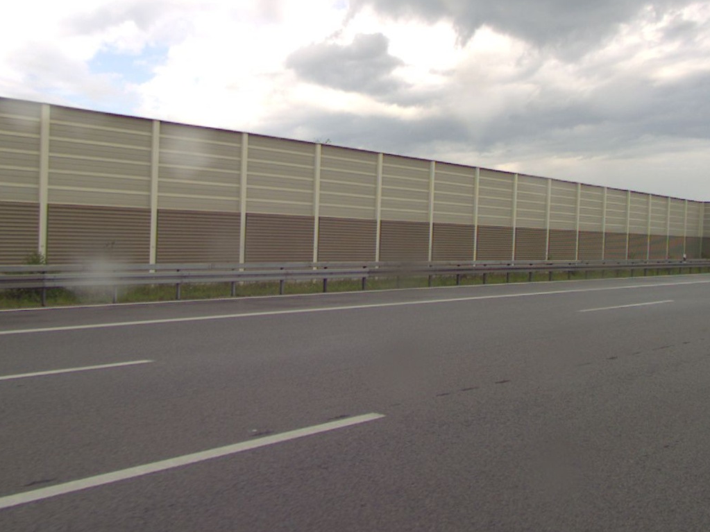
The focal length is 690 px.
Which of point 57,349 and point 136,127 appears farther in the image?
point 136,127

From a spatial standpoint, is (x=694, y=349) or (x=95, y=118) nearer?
(x=694, y=349)

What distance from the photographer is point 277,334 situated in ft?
37.8

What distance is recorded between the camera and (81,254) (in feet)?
69.8

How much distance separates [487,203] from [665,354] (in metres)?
29.1

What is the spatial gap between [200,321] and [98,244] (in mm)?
10150

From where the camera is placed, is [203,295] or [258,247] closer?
[203,295]

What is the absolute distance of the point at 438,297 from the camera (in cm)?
2073

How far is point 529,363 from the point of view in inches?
363

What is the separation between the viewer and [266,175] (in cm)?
2718

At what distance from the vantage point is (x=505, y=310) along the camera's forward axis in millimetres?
17004

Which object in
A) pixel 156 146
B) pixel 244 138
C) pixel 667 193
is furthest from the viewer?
pixel 667 193

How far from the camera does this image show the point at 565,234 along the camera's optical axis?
1785 inches

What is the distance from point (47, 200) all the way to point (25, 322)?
936 centimetres

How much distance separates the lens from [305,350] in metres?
9.90

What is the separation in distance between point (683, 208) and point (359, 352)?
191 feet

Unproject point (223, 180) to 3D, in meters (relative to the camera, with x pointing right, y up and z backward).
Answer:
(-4.98, 3.10, -25.61)

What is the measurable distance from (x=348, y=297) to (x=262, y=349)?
10.4 meters

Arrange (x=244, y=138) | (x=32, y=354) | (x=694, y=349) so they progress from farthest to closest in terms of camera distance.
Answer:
1. (x=244, y=138)
2. (x=694, y=349)
3. (x=32, y=354)

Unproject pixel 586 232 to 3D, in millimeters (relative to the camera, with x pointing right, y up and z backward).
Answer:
(14901, 2163, -47461)

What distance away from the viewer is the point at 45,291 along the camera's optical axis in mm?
19109

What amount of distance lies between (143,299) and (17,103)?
712 centimetres

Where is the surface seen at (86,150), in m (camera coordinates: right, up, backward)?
(-8.74, 3.59, -21.40)
